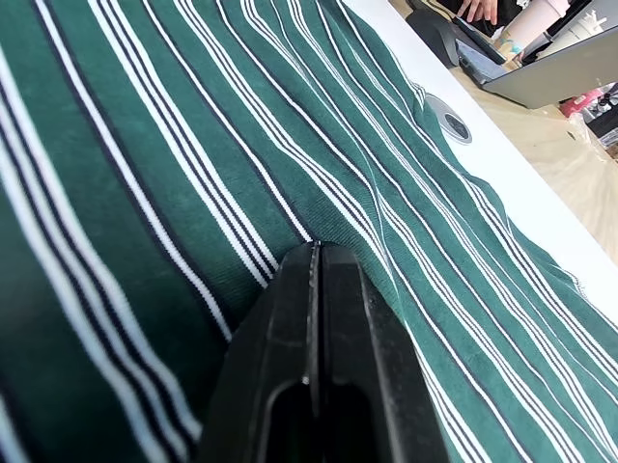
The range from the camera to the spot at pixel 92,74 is 9.3cm.
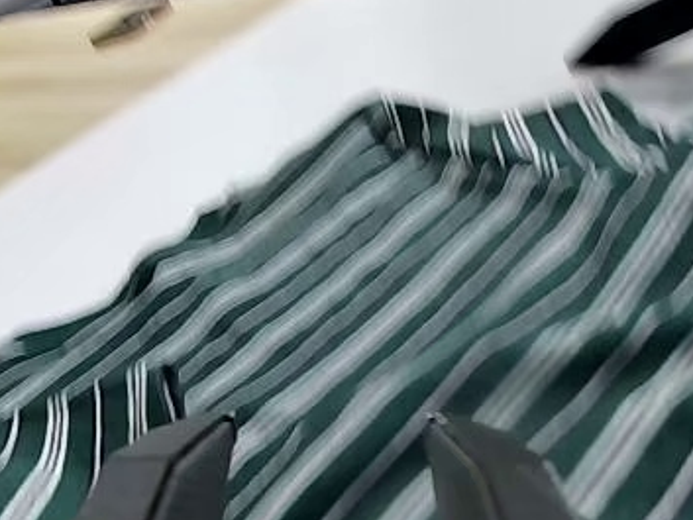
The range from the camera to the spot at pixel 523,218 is 26.8cm.
